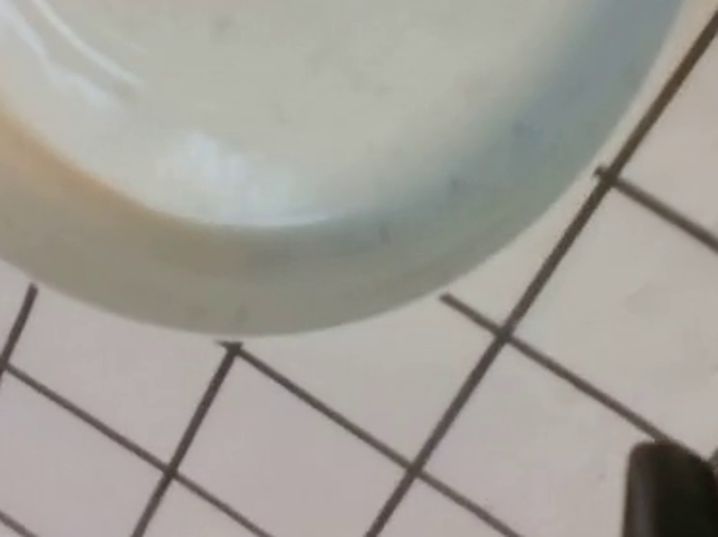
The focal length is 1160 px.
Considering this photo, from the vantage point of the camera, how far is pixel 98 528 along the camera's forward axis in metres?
0.359

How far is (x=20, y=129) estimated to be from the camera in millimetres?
285

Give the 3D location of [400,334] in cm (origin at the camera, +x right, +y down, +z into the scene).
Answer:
(1.0, 1.6, 28.7)

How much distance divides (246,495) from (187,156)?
0.105m

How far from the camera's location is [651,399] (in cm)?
26.9

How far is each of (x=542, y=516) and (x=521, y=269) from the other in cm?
7.1

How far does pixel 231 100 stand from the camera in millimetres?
266

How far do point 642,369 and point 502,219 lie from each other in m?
0.051

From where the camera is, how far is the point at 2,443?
0.358 meters

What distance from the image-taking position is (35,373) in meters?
0.341

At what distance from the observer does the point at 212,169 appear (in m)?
0.277

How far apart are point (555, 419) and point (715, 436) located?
3.7 centimetres

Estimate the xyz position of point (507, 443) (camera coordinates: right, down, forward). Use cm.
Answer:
(3.7, 4.4, 29.0)

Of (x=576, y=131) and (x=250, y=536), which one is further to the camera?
(x=250, y=536)

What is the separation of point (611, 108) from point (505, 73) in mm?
24

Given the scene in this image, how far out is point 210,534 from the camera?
0.343m

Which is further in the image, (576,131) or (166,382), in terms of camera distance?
(166,382)

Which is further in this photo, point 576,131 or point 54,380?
point 54,380

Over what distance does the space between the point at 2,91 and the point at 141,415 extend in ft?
0.334

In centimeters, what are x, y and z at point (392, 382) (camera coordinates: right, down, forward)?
(0.8, 2.9, 29.4)

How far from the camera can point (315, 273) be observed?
0.271 metres
